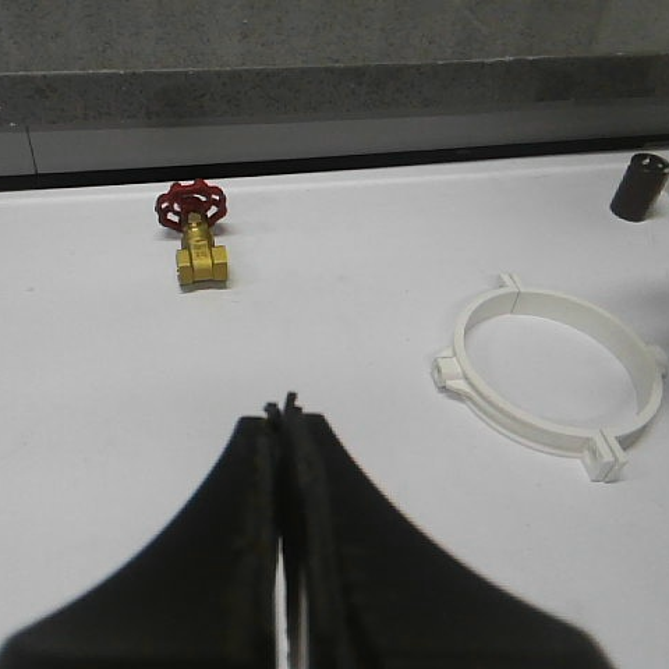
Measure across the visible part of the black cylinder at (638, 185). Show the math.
Real size ~ 2.9 cm
Endpoints: (623, 178), (657, 195)
Size in pixels = sqrt((657 - 623)**2 + (195 - 178)**2) = 38 px
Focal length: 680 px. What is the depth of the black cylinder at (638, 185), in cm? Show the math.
Depth = focal length * real size / size in pixels = 680 * 2.9 / 38 = 51.9 cm
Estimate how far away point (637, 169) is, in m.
0.53
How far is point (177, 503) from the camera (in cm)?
35.4
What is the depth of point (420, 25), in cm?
56.9
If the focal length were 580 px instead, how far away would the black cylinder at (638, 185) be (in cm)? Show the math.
Depth = focal length * real size / size in pixels = 580 * 2.9 / 38 = 44.3 cm
